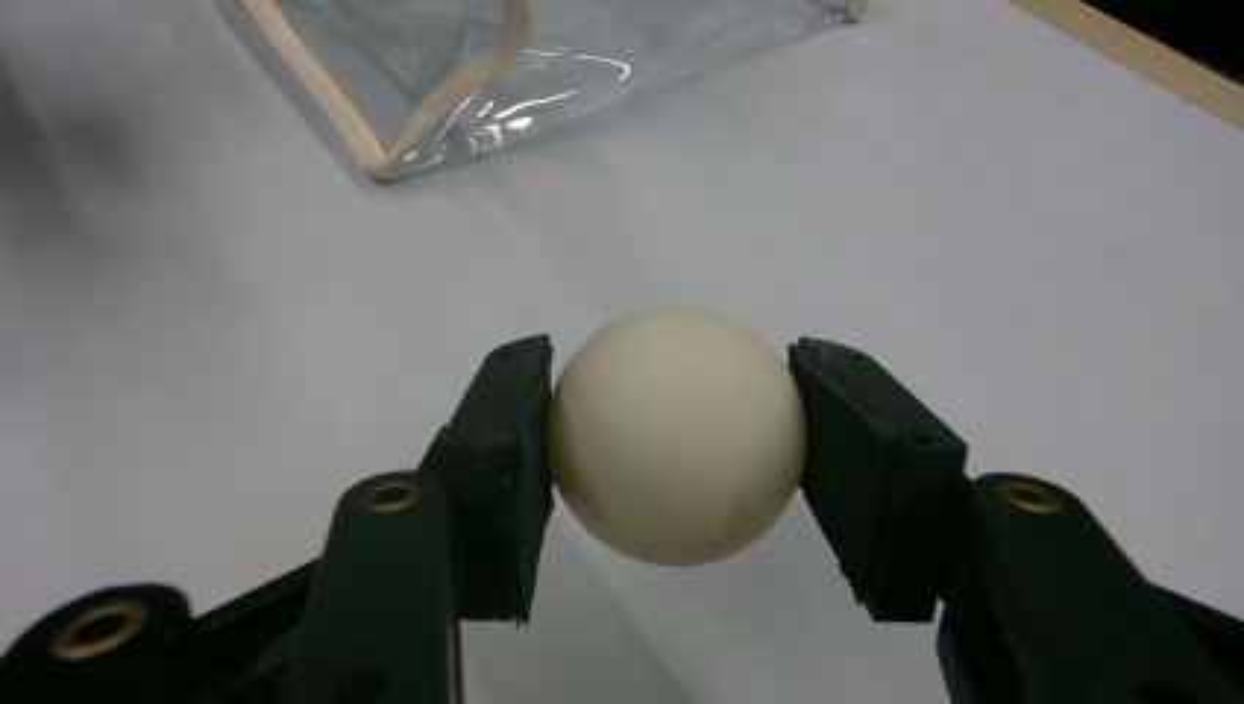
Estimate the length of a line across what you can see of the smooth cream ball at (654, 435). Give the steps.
True size ≈ 3.3 cm
Edges: (550, 435), (805, 435)
Apparent size = 805 - 550 = 255 px
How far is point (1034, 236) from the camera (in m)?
0.23
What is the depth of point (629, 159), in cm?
23.5
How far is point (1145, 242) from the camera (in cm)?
23.7
